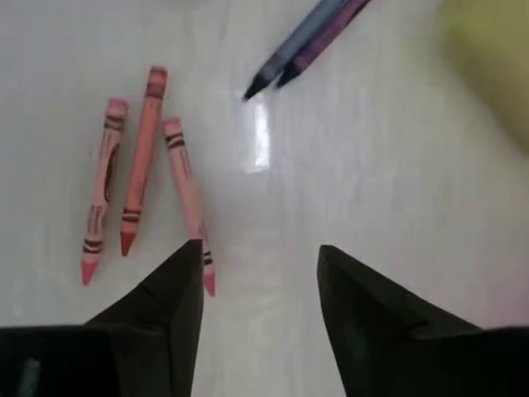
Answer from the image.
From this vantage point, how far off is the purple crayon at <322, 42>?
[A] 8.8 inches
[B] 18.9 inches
A

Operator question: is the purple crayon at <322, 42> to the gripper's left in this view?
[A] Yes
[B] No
B

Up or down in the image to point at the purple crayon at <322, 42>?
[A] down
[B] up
B

